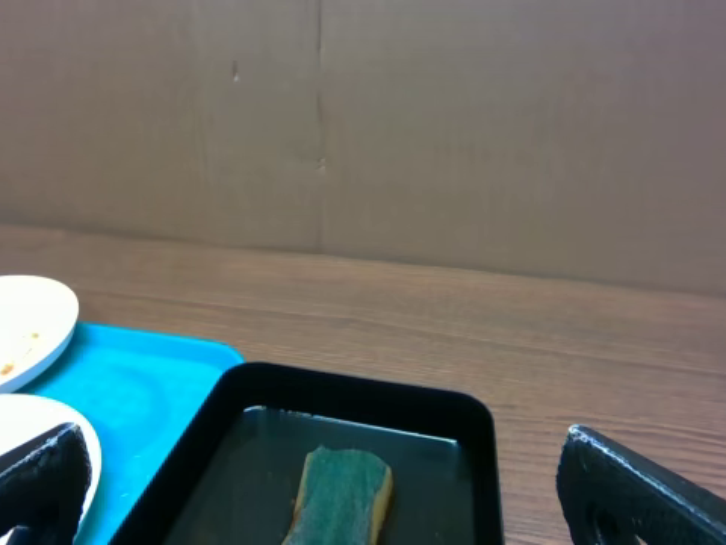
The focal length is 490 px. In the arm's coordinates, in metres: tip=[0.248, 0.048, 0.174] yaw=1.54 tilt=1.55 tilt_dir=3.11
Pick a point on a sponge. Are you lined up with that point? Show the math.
Sponge: at (347, 477)
Where the gripper would land if lowered vertically: below the picture
Error right in the picture ≈ 0.016 m
Error up in the picture ≈ 0.136 m
Picture right, in the arm's axes = (cos(yaw), sin(yaw)) = (cos(1.54), sin(1.54)) = (0.031, 1.000)
Picture up, in the arm's axes = (-sin(yaw), cos(yaw)) = (-1.000, 0.031)
Move = error right × picture right + error up × picture up = 0.016 × (0.031, 1.000) + 0.136 × (-1.000, 0.031) = (-0.136, 0.020) m
Target = tip + move = (0.248, 0.048) + (-0.136, 0.020) = (0.112, 0.068) m
Length of the move = √((-0.136)² + 0.020²) = 0.137 m
Lined up (within 0.02 m)? 0.137 ≥ 0.02, so no
